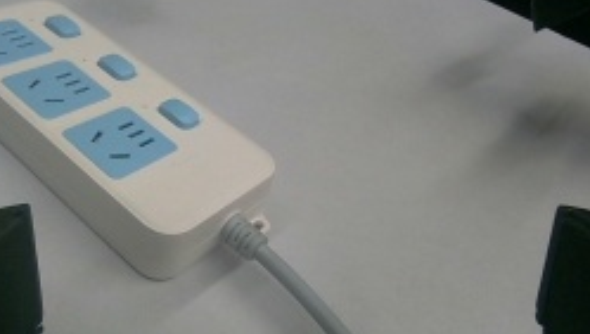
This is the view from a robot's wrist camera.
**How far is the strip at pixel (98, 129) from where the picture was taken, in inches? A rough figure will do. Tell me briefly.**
The camera sees the strip at pixel (98, 129) at a depth of 8 in.

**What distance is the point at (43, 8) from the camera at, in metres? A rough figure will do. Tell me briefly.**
The point at (43, 8) appears at a camera distance of 0.26 m.

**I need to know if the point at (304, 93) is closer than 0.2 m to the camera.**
No.

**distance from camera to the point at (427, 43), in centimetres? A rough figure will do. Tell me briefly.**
The camera is separated from the point at (427, 43) by 44 cm.

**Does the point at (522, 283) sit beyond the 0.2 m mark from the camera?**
Yes.

